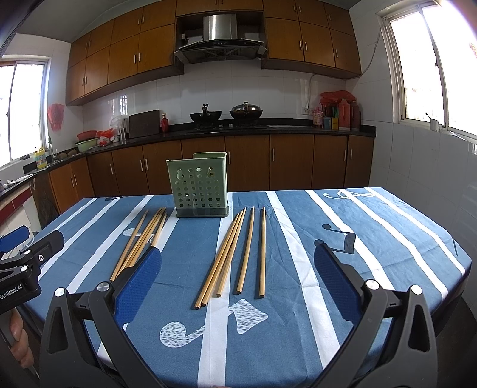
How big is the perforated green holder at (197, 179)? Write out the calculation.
Real size ≈ 15.9 cm
Edge pixels: (195, 153), (198, 217)
Size in the image = √((198 - 195)² + (217 - 153)²) = 64 px
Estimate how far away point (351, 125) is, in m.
1.667
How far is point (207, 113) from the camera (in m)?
1.539
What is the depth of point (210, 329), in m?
0.178
